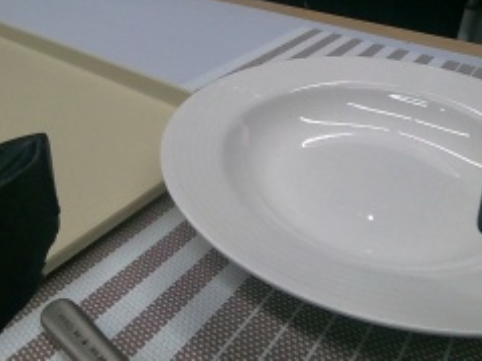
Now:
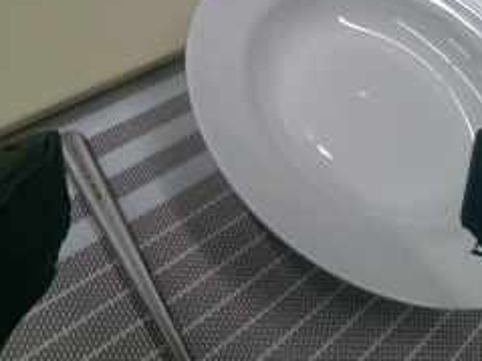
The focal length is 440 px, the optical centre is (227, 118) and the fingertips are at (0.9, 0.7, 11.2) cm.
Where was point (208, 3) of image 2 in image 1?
[170, 130]
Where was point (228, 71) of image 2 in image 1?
[211, 178]
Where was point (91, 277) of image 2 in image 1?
out of view
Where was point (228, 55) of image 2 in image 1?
[206, 166]
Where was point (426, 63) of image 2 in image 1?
[394, 131]
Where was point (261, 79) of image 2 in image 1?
[247, 184]
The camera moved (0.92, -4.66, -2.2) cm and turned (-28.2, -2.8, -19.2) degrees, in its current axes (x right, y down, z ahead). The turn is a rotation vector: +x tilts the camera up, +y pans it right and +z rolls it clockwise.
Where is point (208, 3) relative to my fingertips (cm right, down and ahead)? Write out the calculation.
In image 1: (170, 130)
Lens distortion: small
Corrected for the turn = (170, 130) rotated by (28.2, 2.8, 19.2) degrees = (225, -117)
Shift in y = -117 − 3 = -120 px
Pixels from centre = -117 − 118 = -235 px
Depth = (focal length × move down − pixels from centre × move ahead) ÷ shift = (440 × (-4.66) − (-235) × (-2.2)) ÷ (-120) = (-2050.4 − 517) ÷ (-120) = -2567.4 ÷ (-120) = 21.4 cm
Right of the camera = (x − centre x) × depth ÷ focal length = (208 − 227) × 21.4 ÷ 440 = -0.9 cm
Down from the camera = (y − centre y) × depth ÷ focal length = (3 − 118) × 21.4 ÷ 440 = -5.6 cm
From the fingertips = (right, down, depth) − fingertips = (-0.9, -5.6, 21.4) − (0.9, 0.7, 11.2) = (-1.8, -6.3, 10.2) cm
Between the fingers? no
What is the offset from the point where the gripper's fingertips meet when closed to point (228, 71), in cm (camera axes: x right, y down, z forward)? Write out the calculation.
In image 1: (211, 178)
Lens distortion: small
Corrected for the turn = (211, 178) rotated by (28.2, 2.8, 19.2) degrees = (250, -47)
Shift in y = -47 − 71 = -118 px
Pixels from centre = -47 − 118 = -165 px
Depth = (focal length × move down − pixels from centre × move ahead) ÷ shift = (440 × (-4.66) − (-165) × (-2.2)) ÷ (-118) = (-2050.4 − 363) ÷ (-118) = -2413.4 ÷ (-118) = 20.5 cm
Right of the camera = (x − centre x) × depth ÷ focal length = (228 − 227) × 20.5 ÷ 440 = 0.0 cm
Down from the camera = (y − centre y) × depth ÷ focal length = (71 − 118) × 20.5 ÷ 440 = -2.2 cm
From the fingertips = (right, down, depth) − fingertips = (0.0, -2.2, 20.5) − (0.9, 0.7, 11.2) = (-0.9, -2.9, 9.3) cm
Between the fingers? no
